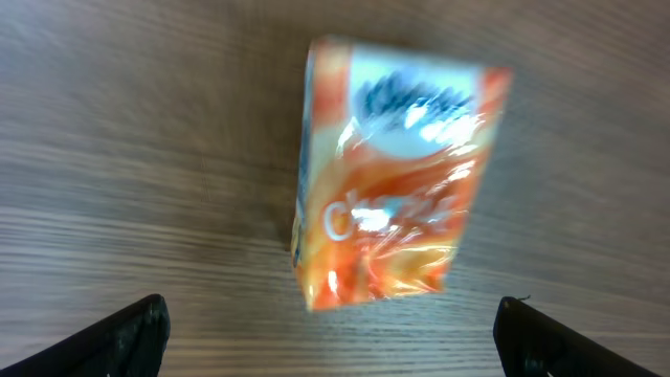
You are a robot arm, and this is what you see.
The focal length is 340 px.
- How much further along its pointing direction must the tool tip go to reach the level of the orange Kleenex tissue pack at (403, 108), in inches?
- Close to 0.5 inches.
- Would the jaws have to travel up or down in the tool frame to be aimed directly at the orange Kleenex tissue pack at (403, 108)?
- You'd move up.
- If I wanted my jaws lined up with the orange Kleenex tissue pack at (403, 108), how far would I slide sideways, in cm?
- From here, 1.8 centimeters right.
